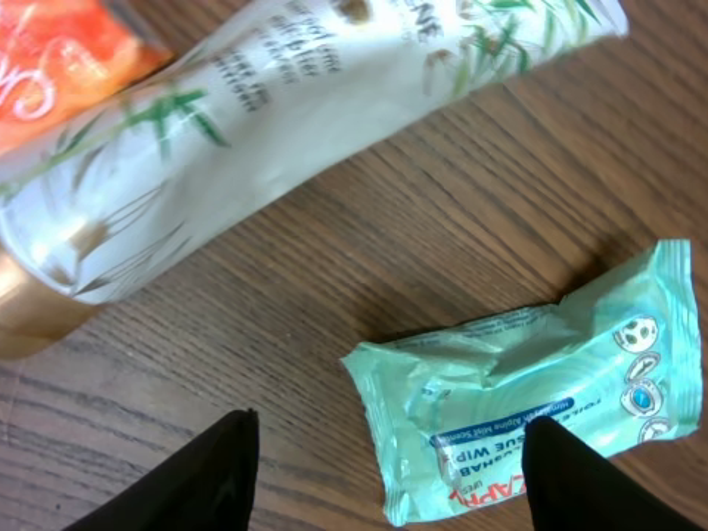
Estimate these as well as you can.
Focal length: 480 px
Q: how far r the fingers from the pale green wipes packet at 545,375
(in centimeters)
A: 8.5
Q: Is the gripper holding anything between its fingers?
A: No, there is nothing held between the gripper's fingers.
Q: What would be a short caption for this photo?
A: Tube and packets on a tabletop
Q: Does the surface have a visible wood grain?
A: Yes, the brown surface shows dark wood grain lines.
